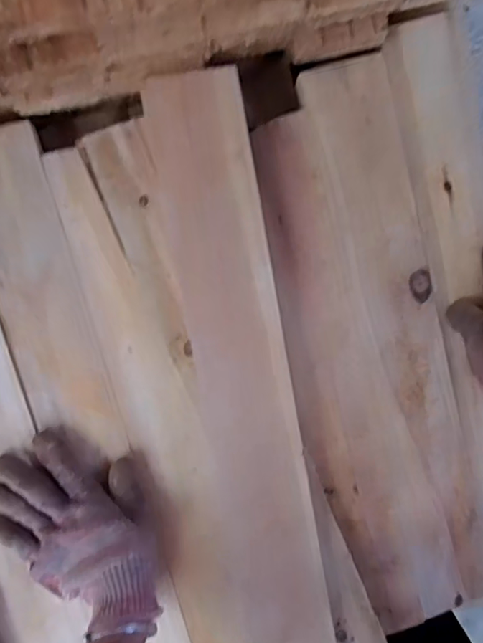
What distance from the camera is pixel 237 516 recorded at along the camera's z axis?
415 millimetres

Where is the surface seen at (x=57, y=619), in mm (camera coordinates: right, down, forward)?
(-165, 269, 443)

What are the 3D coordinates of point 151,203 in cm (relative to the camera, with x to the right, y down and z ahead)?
(-7.0, -9.0, 42.8)

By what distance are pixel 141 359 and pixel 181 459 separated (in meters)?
0.093

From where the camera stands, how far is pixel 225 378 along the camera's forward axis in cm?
41.6

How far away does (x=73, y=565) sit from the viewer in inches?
16.07

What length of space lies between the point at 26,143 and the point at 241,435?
28.6 cm

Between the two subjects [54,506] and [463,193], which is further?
[463,193]

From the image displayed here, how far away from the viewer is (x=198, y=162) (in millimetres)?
410

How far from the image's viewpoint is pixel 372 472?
0.462 meters

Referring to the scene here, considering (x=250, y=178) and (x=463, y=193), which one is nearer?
(x=250, y=178)

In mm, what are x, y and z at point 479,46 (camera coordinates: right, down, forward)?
(397, -450, 934)

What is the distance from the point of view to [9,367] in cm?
43.8

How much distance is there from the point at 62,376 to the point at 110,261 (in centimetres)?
10.4

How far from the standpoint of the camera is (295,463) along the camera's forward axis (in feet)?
1.376

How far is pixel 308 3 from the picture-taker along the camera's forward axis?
0.387 meters

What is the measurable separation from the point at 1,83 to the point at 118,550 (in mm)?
348

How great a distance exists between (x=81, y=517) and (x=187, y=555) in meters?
0.104

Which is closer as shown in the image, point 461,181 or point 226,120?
point 226,120

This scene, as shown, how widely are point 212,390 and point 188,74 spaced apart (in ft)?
0.770

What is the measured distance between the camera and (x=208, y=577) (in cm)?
43.7
